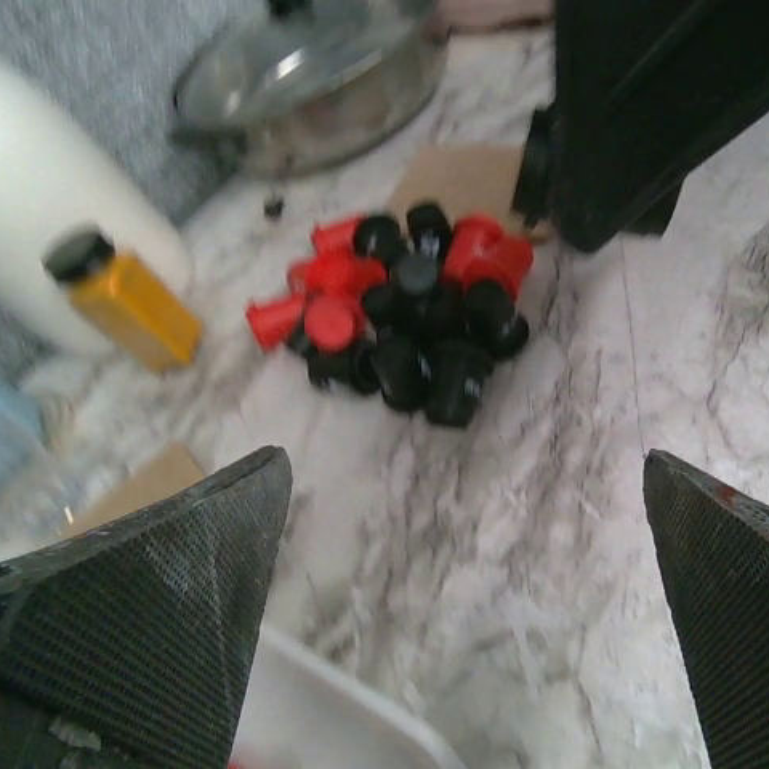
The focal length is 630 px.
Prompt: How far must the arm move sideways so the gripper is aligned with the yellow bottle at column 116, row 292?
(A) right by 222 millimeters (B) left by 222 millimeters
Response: B

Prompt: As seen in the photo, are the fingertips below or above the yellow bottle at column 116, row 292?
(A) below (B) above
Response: A

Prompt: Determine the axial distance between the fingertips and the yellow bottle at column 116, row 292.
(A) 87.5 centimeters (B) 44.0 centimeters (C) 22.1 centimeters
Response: C

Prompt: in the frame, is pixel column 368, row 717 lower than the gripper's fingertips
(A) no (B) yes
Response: B

